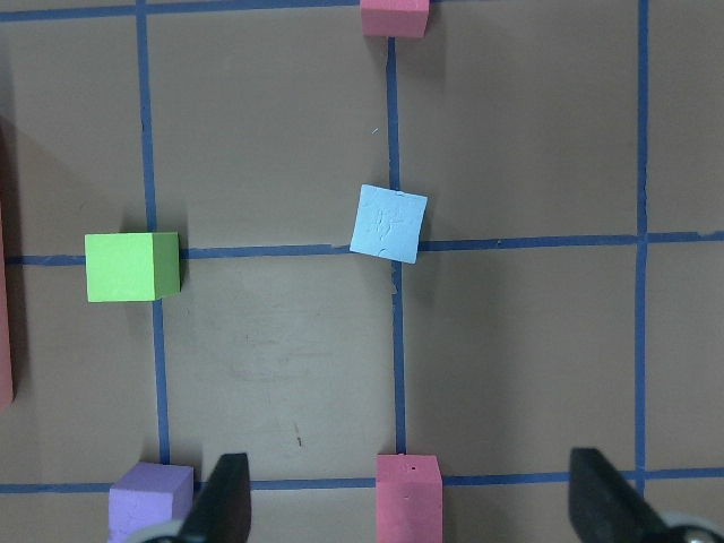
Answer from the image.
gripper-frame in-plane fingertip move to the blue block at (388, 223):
0.3 inches to the right; 2.7 inches up
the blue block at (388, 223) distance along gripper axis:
12.2 inches
